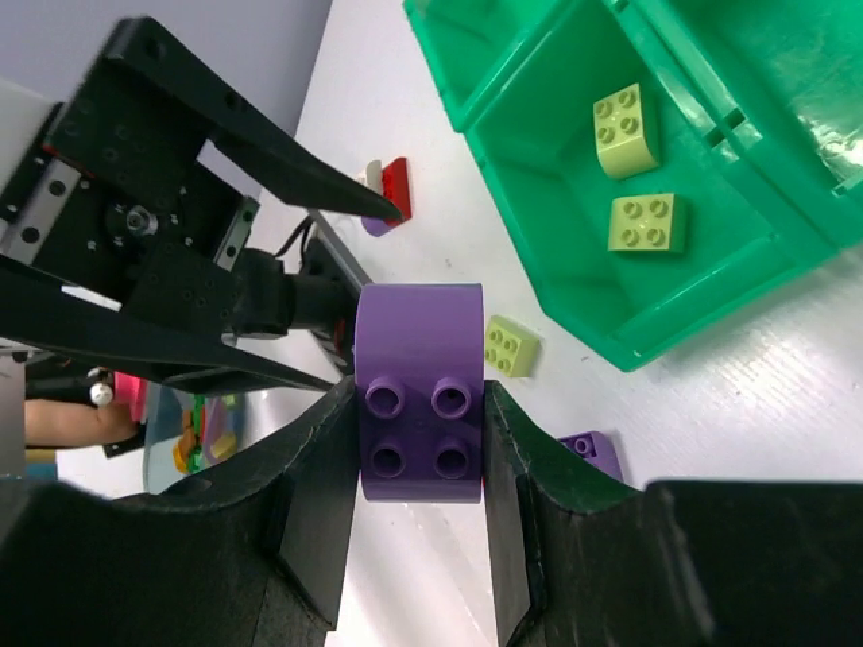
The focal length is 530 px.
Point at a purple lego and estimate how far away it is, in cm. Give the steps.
Position in the image: (418, 340)
Opposite edges: (419, 285), (419, 500)
Size in the image = 500 - 285 = 215 px
Physical size ≈ 5.7 cm
Depth = focal length * physical size / size in the image = 530 * 5.7 / 215 = 14.1 cm
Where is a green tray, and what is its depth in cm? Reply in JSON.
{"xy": [544, 117], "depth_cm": 34.1}
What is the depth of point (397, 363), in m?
0.132
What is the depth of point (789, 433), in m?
0.270
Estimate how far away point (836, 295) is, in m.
0.255
